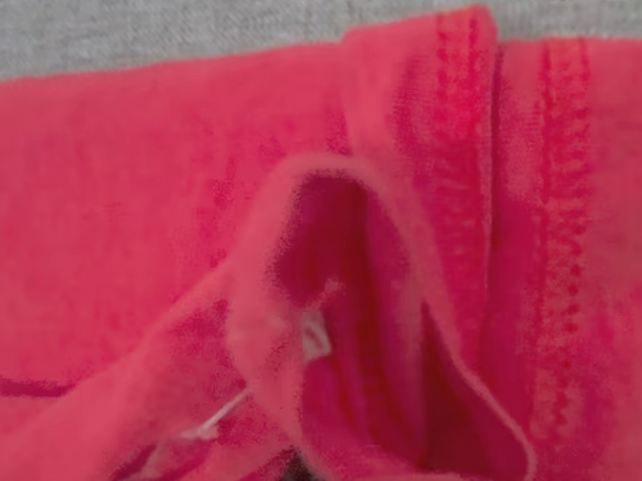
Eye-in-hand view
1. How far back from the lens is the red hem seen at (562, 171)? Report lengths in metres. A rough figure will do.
0.08
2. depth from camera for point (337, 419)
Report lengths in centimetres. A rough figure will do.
8
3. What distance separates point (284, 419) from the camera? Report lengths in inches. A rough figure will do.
3
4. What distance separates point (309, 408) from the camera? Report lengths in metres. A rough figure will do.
0.08
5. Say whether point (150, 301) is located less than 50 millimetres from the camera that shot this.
No.
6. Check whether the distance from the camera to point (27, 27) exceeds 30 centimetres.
No.
